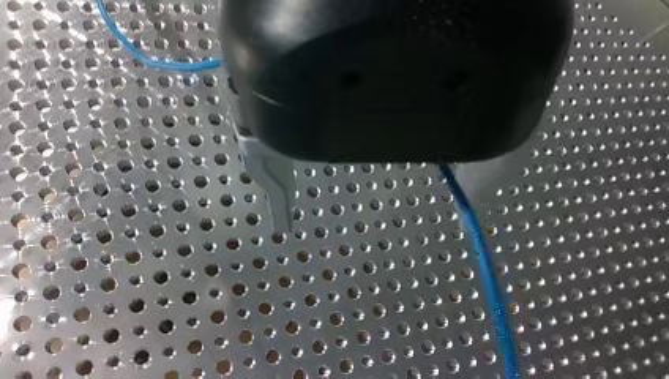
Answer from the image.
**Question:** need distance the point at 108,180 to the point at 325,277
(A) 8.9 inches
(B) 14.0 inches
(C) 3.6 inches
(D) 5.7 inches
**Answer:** D

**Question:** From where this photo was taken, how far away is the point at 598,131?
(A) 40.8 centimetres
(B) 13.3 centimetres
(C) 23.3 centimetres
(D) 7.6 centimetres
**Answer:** A

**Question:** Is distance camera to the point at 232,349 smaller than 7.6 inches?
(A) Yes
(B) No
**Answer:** B

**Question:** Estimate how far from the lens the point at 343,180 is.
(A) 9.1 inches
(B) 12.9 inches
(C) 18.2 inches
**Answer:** B

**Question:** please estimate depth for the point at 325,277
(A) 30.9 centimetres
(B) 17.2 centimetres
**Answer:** A

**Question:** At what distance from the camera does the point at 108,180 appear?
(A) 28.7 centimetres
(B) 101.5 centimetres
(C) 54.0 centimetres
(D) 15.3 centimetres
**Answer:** A

